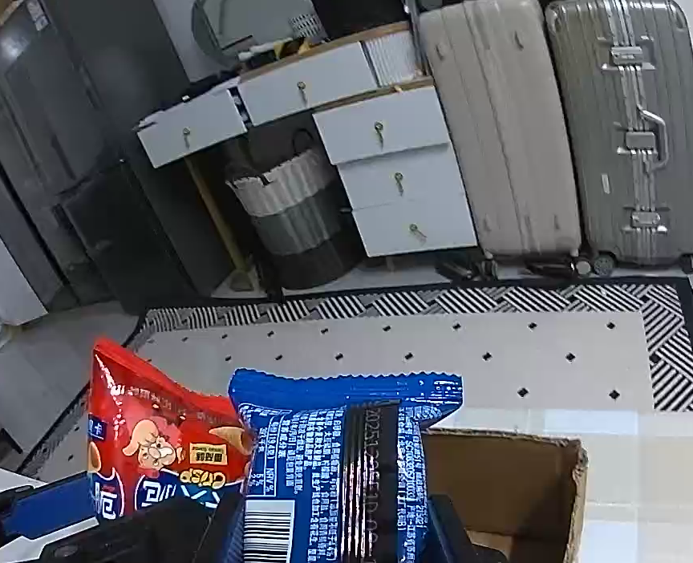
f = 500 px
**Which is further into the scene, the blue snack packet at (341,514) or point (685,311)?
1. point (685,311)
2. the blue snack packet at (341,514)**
1

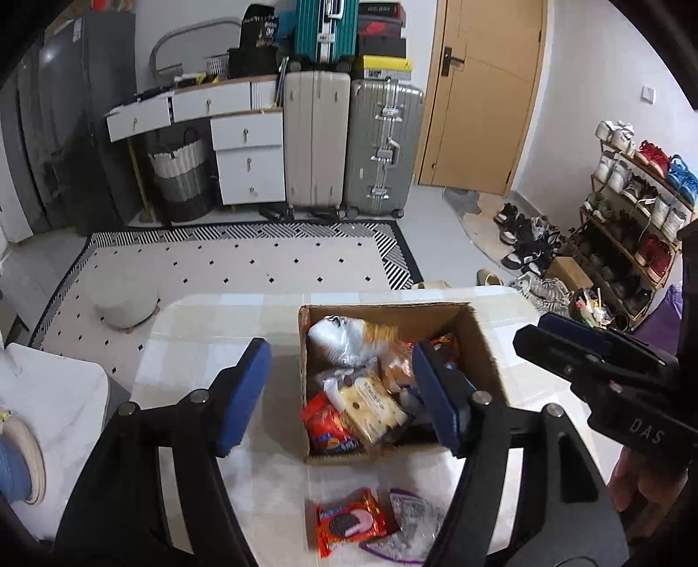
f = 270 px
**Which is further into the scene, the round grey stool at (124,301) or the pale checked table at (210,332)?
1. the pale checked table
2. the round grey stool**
2

